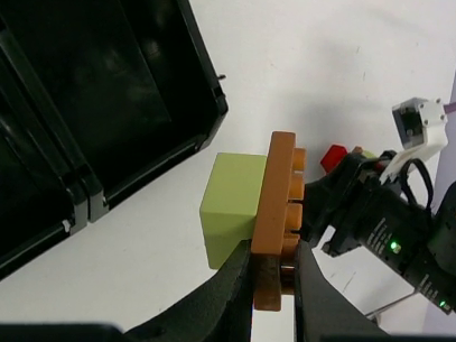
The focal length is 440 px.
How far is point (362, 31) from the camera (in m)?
0.549
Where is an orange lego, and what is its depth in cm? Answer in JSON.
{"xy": [275, 203], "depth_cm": 14.3}
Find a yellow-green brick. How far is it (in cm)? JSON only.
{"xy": [232, 208], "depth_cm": 14.2}
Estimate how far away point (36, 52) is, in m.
0.298
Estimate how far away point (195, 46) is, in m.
0.303
